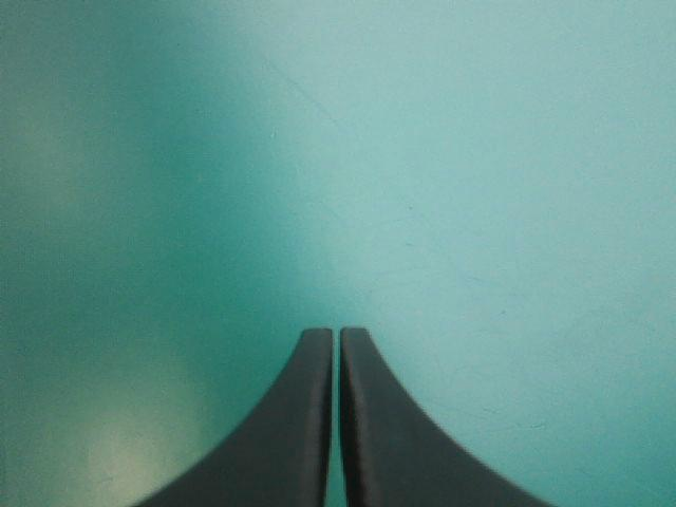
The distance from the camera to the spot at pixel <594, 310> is 32 cm.
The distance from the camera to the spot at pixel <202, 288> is 32 cm.
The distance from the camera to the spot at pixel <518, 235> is 33 cm.
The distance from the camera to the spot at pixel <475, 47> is 35 cm.
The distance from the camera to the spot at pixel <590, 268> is 32 cm.
